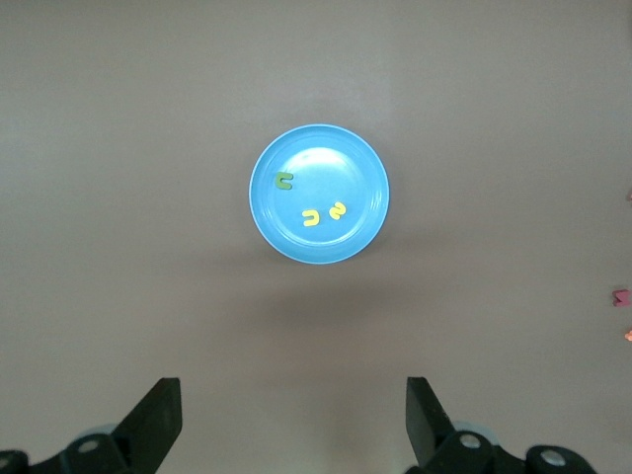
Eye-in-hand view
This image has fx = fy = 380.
What's the forward offset of the blue plate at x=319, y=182 from the fingertips along the tool axis?
1) 842 mm
2) 3770 mm
3) 398 mm
4) 1781 mm
3
In the wrist-mounted camera's frame, is an up or a down shift needed to point at the blue plate?
1) up
2) down
1
How far laterally do the gripper fingers have to travel to be aligned with the blue plate?
right 10 mm
